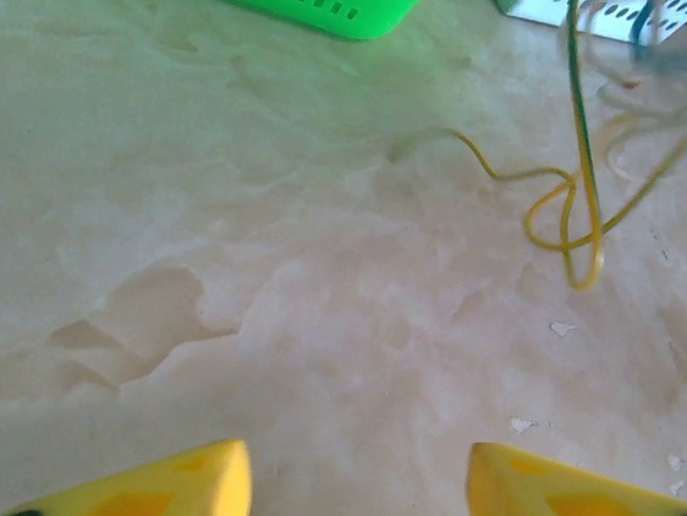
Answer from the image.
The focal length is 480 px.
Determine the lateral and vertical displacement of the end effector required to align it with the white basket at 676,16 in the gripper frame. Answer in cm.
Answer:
24.0 to the right, 10.0 up
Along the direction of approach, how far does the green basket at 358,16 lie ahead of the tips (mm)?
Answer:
161
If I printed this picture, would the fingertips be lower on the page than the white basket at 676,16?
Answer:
yes
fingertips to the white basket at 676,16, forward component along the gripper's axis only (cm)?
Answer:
34.6
